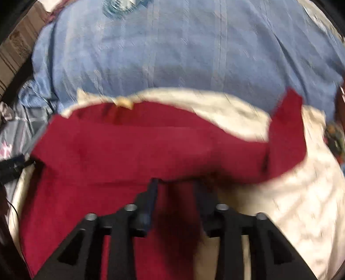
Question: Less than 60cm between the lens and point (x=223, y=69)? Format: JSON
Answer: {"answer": true}

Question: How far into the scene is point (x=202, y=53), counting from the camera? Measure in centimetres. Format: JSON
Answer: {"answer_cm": 25.1}

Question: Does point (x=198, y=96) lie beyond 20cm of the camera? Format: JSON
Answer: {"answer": true}

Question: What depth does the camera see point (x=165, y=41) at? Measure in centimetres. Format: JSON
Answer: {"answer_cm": 25.1}

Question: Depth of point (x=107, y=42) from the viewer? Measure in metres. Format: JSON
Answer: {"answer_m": 0.260}

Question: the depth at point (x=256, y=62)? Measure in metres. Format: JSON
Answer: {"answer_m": 0.229}

